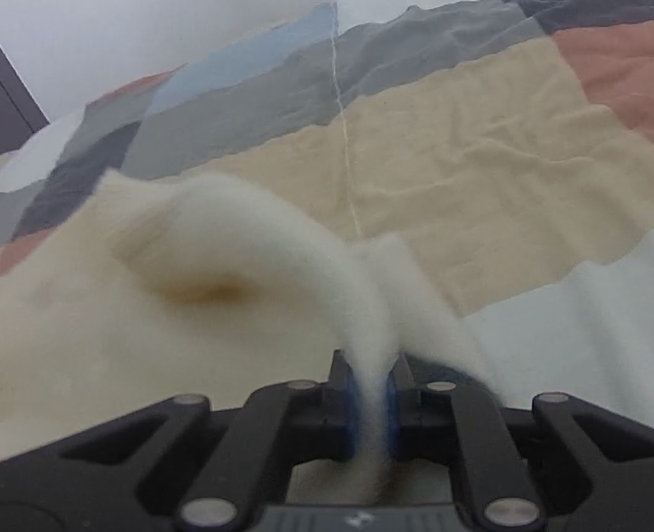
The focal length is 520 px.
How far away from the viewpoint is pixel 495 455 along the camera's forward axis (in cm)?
7.2

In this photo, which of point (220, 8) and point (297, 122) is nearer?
point (297, 122)

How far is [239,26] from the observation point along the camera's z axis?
1.087m

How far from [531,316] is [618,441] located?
0.458ft

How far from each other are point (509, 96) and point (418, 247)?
0.144m

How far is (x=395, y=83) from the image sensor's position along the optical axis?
39.6 cm

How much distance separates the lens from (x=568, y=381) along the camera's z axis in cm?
17.8

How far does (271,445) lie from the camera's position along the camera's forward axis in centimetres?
7.7

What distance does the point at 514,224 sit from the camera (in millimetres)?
254

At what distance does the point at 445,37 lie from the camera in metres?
0.415

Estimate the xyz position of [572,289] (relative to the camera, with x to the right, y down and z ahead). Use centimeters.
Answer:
(10.6, 1.1, 20.8)

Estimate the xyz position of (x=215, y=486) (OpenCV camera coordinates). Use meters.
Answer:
(-0.015, 0.030, 0.065)

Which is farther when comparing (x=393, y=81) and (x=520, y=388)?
(x=393, y=81)

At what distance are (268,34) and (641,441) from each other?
0.659 meters

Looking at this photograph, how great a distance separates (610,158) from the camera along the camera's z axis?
0.253 meters

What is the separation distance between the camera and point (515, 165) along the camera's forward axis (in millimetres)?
284

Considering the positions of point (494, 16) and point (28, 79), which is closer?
point (494, 16)

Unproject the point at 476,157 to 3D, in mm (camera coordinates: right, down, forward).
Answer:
(90, -65, 301)

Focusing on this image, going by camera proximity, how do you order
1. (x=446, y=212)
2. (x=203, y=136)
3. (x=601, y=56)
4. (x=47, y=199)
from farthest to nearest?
(x=47, y=199) > (x=203, y=136) > (x=601, y=56) > (x=446, y=212)

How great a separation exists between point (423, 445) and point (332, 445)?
0.019 metres

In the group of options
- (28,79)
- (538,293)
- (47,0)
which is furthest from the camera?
(28,79)

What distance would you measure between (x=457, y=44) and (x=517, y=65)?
0.070 metres

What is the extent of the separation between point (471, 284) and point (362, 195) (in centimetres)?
10.5
